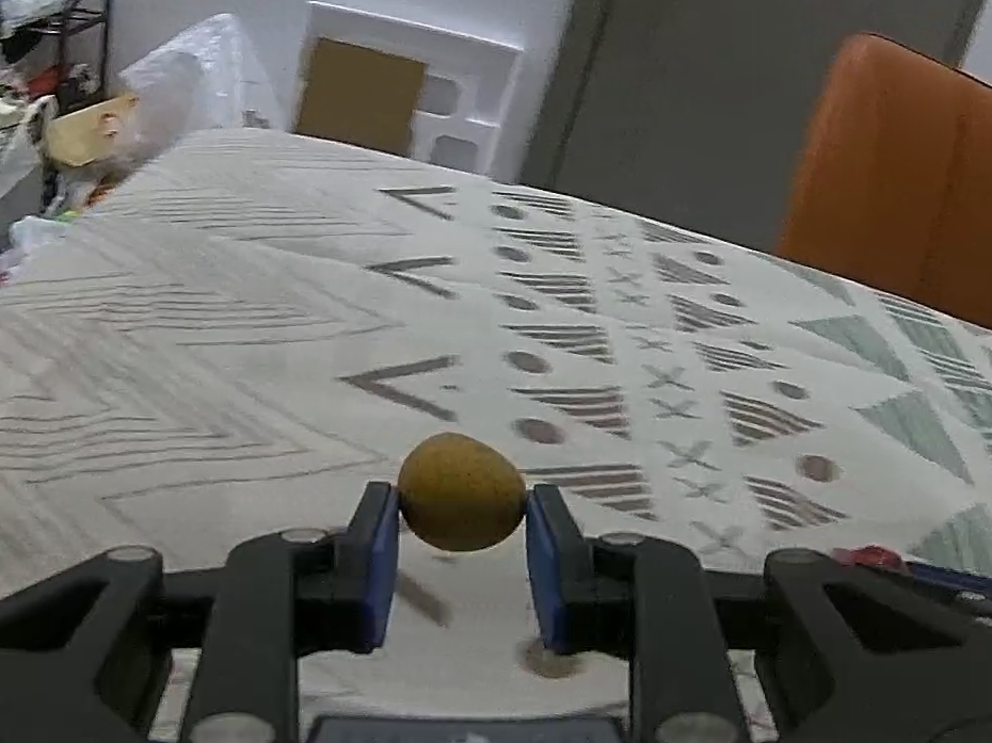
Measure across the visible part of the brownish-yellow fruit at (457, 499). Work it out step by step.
Physical span: about 2.1 cm
Edges: (438, 549), (481, 443)
Apparent span = sqrt((481 - 438)^2 + (549 - 443)^2) = 114 px
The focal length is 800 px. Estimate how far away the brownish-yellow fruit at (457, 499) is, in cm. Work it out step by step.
Distance from the camera = focal length * physical span / apparent span = 800 * 2.1 / 114 = 14.7 cm
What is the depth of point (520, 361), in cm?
32.8
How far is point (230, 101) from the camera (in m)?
1.446
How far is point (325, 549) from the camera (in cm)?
10.3
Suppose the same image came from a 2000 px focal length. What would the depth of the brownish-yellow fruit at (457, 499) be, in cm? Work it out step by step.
Distance from the camera = focal length * physical span / apparent span = 2000 * 2.1 / 114 = 36.8 cm
